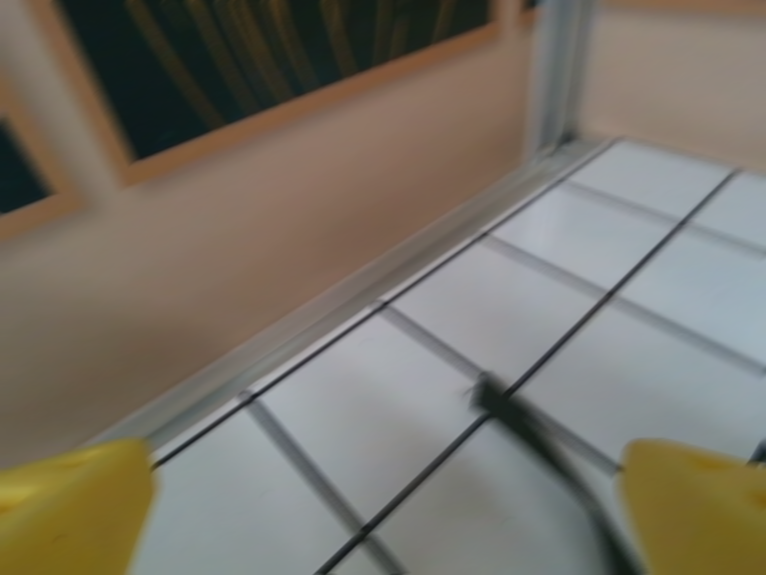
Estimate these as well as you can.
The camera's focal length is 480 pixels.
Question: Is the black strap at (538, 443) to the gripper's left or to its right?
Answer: Right.

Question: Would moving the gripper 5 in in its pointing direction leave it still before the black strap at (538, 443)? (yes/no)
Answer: No.

